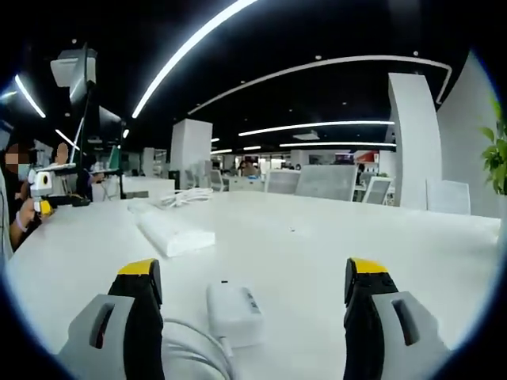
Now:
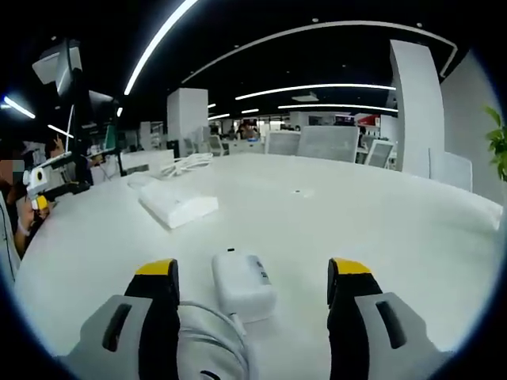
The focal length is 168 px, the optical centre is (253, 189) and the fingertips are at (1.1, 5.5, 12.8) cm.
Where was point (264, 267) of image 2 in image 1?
[255, 299]
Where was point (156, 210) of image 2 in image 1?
[154, 237]
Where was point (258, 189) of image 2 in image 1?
[254, 227]
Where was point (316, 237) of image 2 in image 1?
[308, 274]
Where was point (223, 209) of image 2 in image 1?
[219, 244]
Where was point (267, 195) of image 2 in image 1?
[262, 234]
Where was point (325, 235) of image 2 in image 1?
[317, 271]
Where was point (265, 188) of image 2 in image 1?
[261, 226]
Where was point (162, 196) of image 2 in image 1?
[161, 225]
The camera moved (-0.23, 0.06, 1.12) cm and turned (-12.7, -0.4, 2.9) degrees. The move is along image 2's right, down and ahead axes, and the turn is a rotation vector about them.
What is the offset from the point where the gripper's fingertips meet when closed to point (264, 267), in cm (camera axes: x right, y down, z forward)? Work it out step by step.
In image 1: (255, 299)
Lens distortion: too large to triangulate
Depth by eye: about 15.2 cm
Right of the camera: about 1.1 cm
Down from the camera: about 7.7 cm
Offset = (right, down, depth) - fingertips = (1.1, 7.7, 15.2) - (1.1, 5.5, 12.8) = (0.0, 2.2, 2.4) cm
Between the fingers? no
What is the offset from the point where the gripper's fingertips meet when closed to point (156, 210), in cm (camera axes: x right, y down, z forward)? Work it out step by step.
In image 1: (154, 237)
Lens distortion: too large to triangulate
Depth by eye: about 25.0 cm
Right of the camera: about -16.4 cm
Down from the camera: about 3.5 cm
Offset = (right, down, depth) - fingertips = (-16.4, 3.5, 25.0) - (1.1, 5.5, 12.8) = (-17.5, -2.0, 12.2) cm
Between the fingers? no
